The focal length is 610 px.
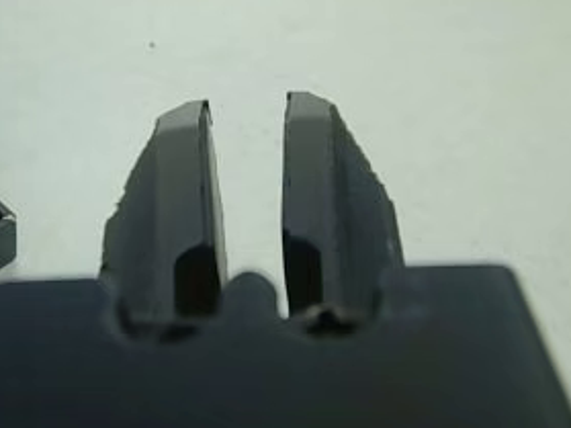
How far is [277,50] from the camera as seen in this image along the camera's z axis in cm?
31.6

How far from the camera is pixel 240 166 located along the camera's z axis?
0.820 feet

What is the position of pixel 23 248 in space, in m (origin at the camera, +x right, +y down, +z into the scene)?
(-0.085, 0.011, 0.197)

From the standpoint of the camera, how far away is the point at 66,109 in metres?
0.242

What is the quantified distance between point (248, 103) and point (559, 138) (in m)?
0.178

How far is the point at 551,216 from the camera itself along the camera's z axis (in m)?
0.290

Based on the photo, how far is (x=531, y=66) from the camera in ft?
1.255

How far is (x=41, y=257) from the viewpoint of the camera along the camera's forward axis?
7.76 inches

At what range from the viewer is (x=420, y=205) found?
0.267 meters

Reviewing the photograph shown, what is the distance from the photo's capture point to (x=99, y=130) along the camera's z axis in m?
0.240

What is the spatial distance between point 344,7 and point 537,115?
0.428 ft

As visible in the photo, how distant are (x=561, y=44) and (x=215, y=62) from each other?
261mm

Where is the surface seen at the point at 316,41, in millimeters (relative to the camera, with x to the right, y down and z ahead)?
(17, -96, 333)

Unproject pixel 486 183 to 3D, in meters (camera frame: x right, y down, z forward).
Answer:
(0.095, -0.015, 0.291)

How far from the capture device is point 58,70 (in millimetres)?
255
